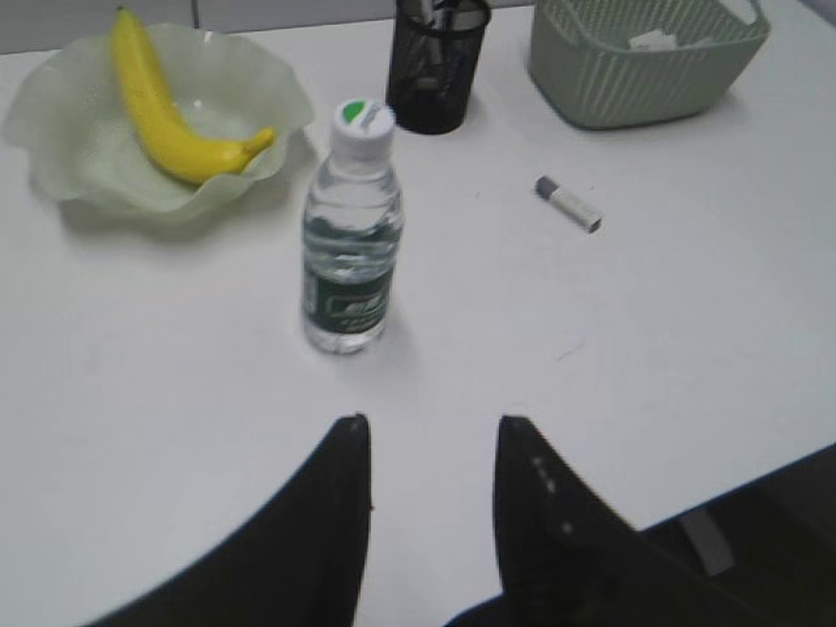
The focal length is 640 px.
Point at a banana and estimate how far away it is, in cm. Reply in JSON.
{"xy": [192, 157], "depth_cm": 48.1}
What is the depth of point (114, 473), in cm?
36.1
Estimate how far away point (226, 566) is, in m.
0.071
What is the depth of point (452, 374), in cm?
43.1
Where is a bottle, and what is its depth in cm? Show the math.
Position in the image: (353, 225)
Edge pixels: (303, 225), (401, 227)
Size in the image = √((401 - 303)² + (227 - 225)²) = 98 px
True size ≈ 5.4 cm
Distance from the camera = focal length · true size / size in the image = 640 · 5.4 / 98 = 35.3 cm
